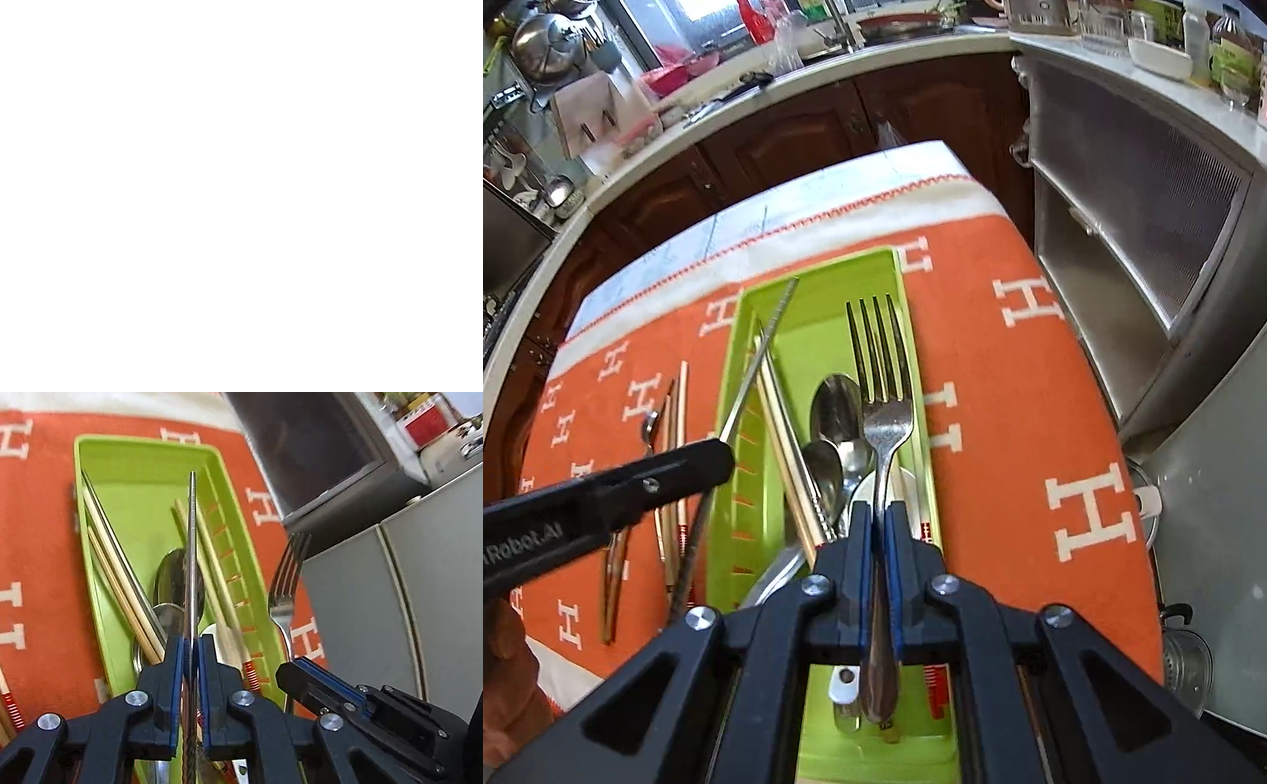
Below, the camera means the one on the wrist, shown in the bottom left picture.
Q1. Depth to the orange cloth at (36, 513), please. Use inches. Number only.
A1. 6.4

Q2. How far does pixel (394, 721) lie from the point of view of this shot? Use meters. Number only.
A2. 0.139

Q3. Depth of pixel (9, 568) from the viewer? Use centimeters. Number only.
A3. 14.3

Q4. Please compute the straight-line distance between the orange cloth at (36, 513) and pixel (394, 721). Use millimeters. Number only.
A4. 273

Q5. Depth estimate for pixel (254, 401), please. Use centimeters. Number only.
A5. 64.0

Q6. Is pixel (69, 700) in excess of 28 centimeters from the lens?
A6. Nope

